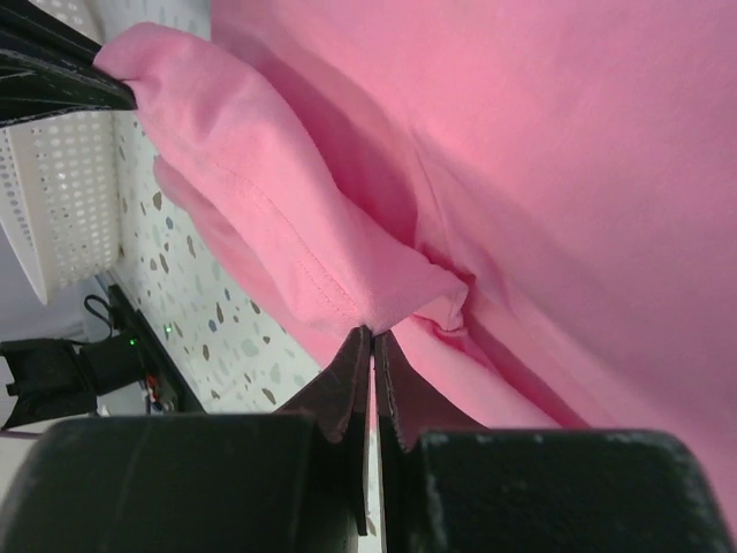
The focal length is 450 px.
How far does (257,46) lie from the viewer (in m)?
0.241

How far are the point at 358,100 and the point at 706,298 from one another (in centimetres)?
15.2

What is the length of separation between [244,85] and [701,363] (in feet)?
0.635

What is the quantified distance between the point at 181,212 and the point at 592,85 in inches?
13.14

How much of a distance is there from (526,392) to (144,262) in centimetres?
44.3

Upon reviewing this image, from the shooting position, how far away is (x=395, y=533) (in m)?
0.065

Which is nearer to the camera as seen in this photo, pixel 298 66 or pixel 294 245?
pixel 294 245

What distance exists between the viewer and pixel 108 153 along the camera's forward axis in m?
0.448

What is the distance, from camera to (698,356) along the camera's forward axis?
134 mm

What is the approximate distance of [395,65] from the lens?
181 mm

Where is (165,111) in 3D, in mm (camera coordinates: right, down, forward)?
(-91, -74, 191)

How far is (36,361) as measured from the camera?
0.468m

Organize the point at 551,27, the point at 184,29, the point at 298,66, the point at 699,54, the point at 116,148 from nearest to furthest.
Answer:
the point at 699,54, the point at 551,27, the point at 298,66, the point at 184,29, the point at 116,148

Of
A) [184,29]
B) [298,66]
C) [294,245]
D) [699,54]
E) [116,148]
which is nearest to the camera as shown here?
[699,54]

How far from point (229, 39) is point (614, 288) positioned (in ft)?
0.794

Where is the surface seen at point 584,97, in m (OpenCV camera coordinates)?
(0.062, -0.056, 0.134)

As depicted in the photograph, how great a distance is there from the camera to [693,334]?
13.3cm

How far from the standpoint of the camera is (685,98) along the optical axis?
11.7cm

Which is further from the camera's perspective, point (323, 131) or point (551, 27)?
point (323, 131)

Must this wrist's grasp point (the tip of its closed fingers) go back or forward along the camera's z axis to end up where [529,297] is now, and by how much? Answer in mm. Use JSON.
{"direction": "forward", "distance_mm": 20}

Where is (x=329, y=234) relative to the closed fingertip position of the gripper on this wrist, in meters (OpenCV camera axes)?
(-0.015, -0.035, 0.009)

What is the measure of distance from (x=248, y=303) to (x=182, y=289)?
0.421 feet

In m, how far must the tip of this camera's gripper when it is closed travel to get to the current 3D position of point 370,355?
0.030

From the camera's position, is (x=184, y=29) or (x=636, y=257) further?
(x=184, y=29)

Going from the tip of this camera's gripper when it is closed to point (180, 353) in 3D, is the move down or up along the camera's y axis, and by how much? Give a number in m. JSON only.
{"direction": "down", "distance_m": 0.058}

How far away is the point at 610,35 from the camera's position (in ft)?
0.408

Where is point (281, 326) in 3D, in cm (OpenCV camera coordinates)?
(-6.6, 2.9, 31.1)
